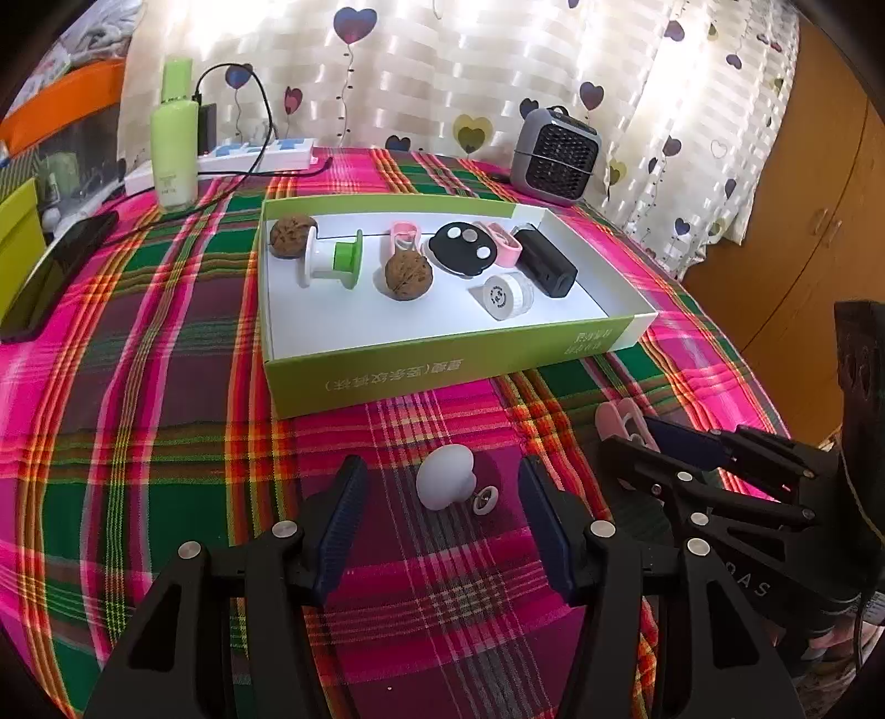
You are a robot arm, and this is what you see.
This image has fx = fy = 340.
Operator: In a re-render with exponential distance fog, which would show weaker contrast, the walnut or the white mushroom-shaped knob?
Robot: The walnut.
Operator: Would a depth camera at this viewpoint give the walnut a greater depth reading than the white mushroom-shaped knob?
Robot: Yes.
Operator: Is it untrue that the walnut is not left of the white mushroom-shaped knob?
Robot: Yes.
Operator: A curtain drawn across the picture starting from the right side would cover which first, the white mushroom-shaped knob or the walnut?
Robot: The white mushroom-shaped knob.
Operator: Looking at this photo, which side of the pink clip holds the white-and-green spool, left or right?
Robot: Left.
Operator: In the camera image, is it false that the black block at <545, 263> isn't on the white-and-green spool's right?
Robot: Yes.
